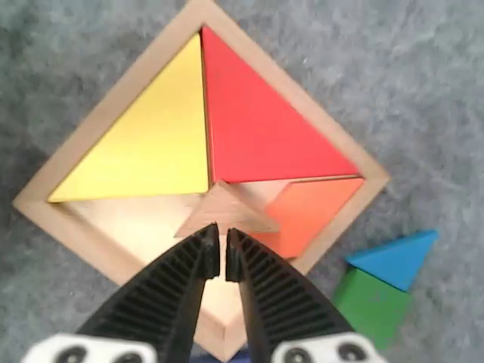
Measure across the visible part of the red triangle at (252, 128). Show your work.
True size ~ 4.6 cm
Edge pixels: (211, 172), (282, 97)
Apparent size = sqrt((282 - 211)**2 + (172 - 97)**2) = 103 px
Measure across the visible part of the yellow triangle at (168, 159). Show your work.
True size ~ 4.8 cm
Edge pixels: (121, 116), (204, 191)
Apparent size = sqrt((204 - 121)**2 + (191 - 116)**2) = 112 px
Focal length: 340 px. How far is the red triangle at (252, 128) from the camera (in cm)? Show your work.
Distance from the camera = focal length * true size / apparent size = 340 * 4.6 / 103 = 15.2 cm
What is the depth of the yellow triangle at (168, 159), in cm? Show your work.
Distance from the camera = focal length * true size / apparent size = 340 * 4.8 / 112 = 14.6 cm
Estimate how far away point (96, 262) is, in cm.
15.6
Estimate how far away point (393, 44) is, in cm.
16.7
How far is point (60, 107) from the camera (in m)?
0.154
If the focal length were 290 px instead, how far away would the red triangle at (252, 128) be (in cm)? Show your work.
Distance from the camera = focal length * true size / apparent size = 290 * 4.6 / 103 = 13.0 cm
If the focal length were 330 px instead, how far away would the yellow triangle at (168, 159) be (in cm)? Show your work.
Distance from the camera = focal length * true size / apparent size = 330 * 4.8 / 112 = 14.1 cm
